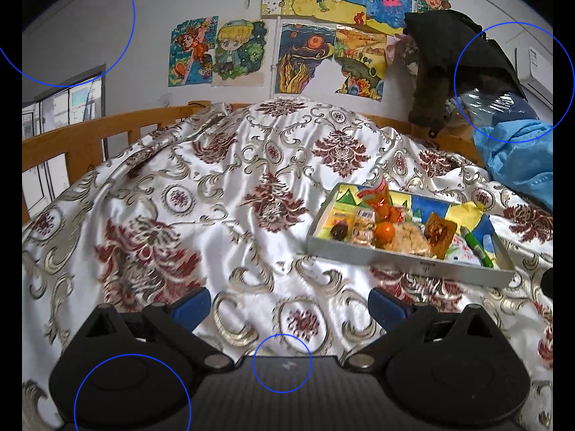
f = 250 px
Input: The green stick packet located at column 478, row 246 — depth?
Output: approx. 32.7 cm
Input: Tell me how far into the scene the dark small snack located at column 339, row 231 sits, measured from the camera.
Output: approx. 41.3 cm
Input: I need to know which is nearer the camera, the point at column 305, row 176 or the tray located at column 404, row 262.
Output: the tray located at column 404, row 262
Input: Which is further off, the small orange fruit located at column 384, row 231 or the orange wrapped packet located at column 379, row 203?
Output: the orange wrapped packet
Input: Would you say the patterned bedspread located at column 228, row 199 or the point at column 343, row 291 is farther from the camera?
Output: the patterned bedspread located at column 228, row 199
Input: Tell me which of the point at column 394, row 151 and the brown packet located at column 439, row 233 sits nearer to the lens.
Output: the brown packet located at column 439, row 233
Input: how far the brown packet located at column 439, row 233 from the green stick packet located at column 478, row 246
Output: approx. 9.2 cm
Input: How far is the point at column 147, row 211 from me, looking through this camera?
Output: approx. 32.3 cm
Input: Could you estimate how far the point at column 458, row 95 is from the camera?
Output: approx. 64.6 cm
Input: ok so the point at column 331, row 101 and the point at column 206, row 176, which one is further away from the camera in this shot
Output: the point at column 331, row 101
